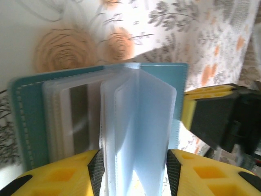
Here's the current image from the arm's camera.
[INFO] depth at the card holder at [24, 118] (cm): 8.5
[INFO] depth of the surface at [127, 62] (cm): 13.4
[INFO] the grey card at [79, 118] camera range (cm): 9.3
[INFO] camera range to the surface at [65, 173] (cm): 7.1
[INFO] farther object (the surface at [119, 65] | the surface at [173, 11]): surface at [173, 11]
